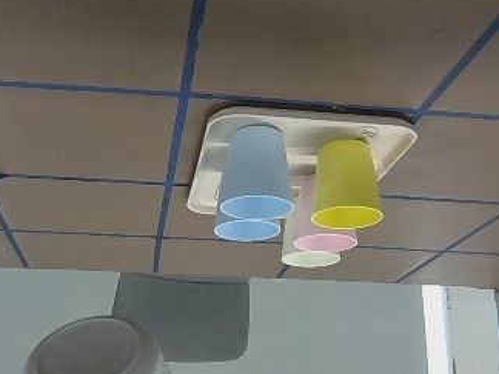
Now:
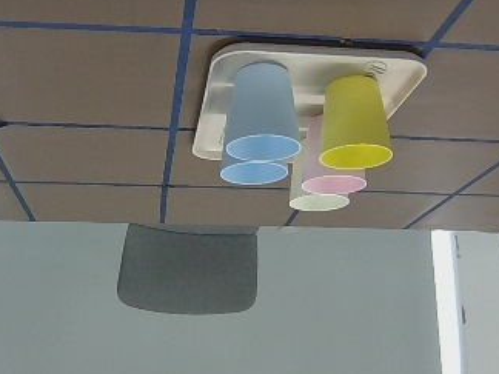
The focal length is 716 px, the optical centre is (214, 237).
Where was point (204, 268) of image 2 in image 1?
[195, 316]
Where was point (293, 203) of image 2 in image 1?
[284, 259]
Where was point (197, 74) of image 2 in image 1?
[194, 134]
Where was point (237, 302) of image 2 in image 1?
[228, 350]
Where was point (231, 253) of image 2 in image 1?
[223, 301]
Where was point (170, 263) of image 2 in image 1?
[161, 311]
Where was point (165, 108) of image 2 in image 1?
[162, 164]
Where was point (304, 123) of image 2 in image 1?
[296, 182]
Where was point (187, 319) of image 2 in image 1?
[177, 366]
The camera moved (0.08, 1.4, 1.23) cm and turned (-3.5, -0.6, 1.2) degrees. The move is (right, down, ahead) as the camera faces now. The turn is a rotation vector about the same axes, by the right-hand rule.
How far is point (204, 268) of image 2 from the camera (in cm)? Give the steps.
Same point in image 1: (195, 316)
Lens distortion: small
With the camera's turn undone = (195, 316) rotated by (3.5, 0.6, -1.2) degrees = (204, 272)
Disparity in y = 272 - 268 = 4 px, too small to triangulate
Depth: about 206.3 cm
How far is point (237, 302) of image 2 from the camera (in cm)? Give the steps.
Same point in image 1: (228, 350)
Lens distortion: small
With the camera's turn undone = (228, 350) rotated by (3.5, 0.6, -1.2) degrees = (237, 305)
Disparity in y = 305 - 302 = 3 px, too small to triangulate
Depth: about 206.2 cm
